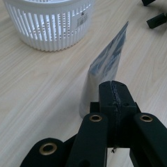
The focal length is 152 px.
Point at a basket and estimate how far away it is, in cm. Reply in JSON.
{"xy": [51, 31], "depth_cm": 24.0}
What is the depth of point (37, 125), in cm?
21.4
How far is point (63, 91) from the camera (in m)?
0.247
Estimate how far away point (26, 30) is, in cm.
24.2
